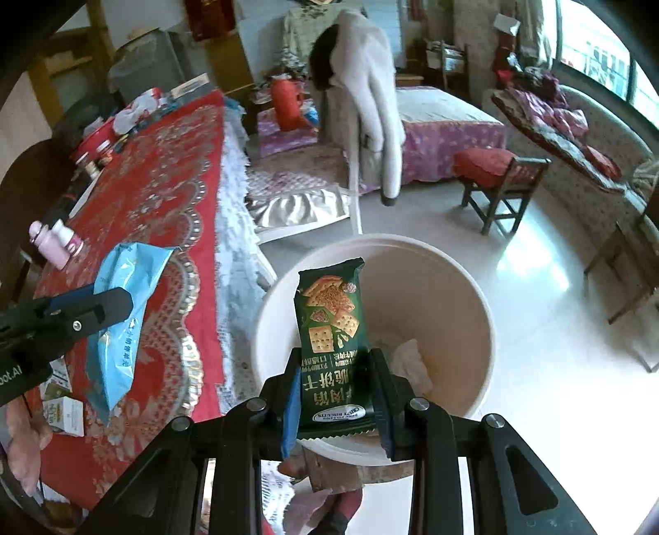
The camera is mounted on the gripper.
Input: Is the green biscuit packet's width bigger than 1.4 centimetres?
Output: yep
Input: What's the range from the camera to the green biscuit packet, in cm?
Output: 9.9
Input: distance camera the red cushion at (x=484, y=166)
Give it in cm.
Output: 91.6
